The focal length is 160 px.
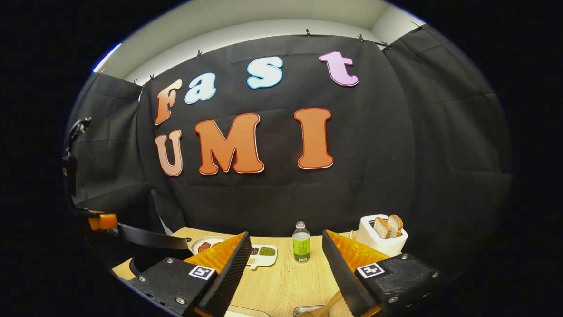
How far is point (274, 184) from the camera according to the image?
2.253 ft

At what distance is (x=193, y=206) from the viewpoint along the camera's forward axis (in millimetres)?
750

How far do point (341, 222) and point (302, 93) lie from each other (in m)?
0.738

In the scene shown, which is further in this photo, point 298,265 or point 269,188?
point 269,188

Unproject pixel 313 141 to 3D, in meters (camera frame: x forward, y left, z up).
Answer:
(0.658, -0.139, 0.088)

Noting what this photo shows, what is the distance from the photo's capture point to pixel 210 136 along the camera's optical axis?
27.36 inches

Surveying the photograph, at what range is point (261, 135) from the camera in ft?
2.215

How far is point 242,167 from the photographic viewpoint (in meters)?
0.691

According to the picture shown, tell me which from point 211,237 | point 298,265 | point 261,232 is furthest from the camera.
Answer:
point 261,232

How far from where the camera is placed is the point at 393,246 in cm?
27.6

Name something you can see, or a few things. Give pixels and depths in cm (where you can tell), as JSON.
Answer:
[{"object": "small clear container", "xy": [299, 311]}, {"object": "white toaster", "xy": [390, 246], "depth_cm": 27.8}, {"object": "wooden spoon", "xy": [319, 312]}, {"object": "wooden table", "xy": [284, 281]}, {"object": "cooker", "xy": [146, 257]}, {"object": "green bottle", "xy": [301, 248], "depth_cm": 42.2}]

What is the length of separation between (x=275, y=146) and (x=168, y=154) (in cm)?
66.6

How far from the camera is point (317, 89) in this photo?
2.110 ft

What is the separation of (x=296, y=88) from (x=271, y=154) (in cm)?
38.0

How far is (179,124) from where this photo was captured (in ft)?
2.340

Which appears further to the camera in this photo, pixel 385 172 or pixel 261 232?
pixel 261 232

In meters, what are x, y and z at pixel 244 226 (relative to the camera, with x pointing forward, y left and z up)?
(0.719, 0.199, -0.406)

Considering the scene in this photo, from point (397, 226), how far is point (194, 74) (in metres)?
1.269
